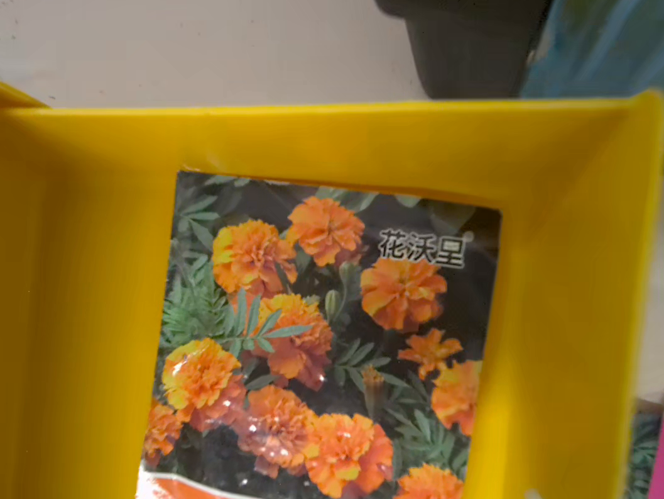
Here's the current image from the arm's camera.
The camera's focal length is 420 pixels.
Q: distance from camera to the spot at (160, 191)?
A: 15.3 cm
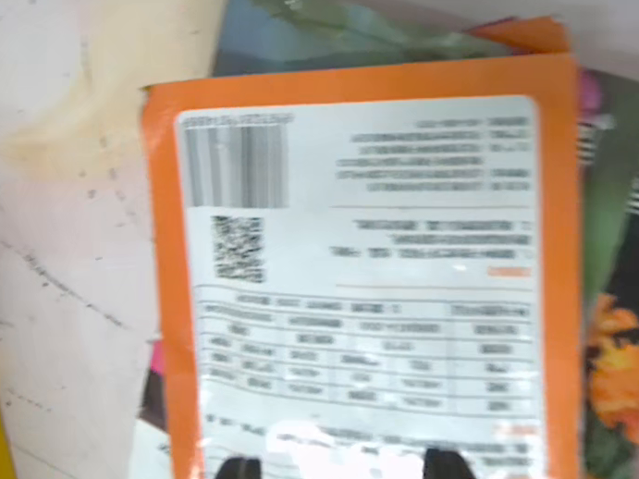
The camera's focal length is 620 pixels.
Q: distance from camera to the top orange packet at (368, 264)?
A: 16.1 cm
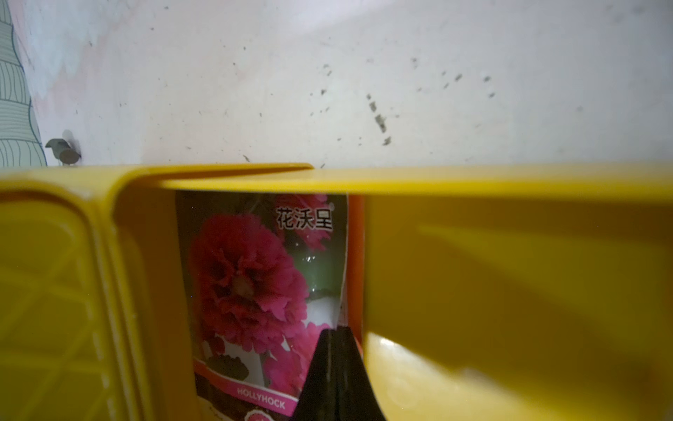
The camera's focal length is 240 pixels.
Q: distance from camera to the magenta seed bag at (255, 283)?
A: 10.4 cm
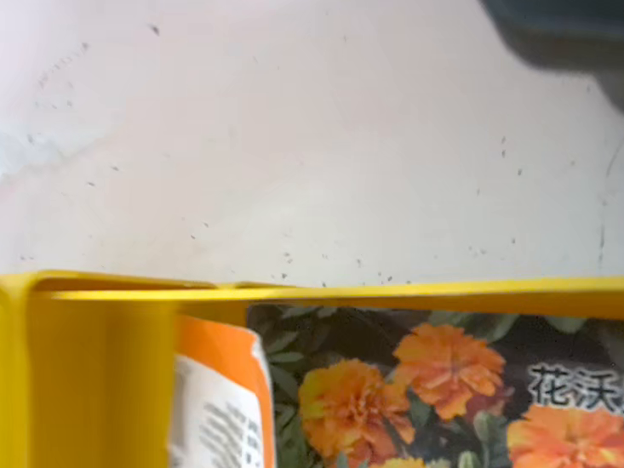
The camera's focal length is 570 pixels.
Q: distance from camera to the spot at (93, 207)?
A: 34.2 cm
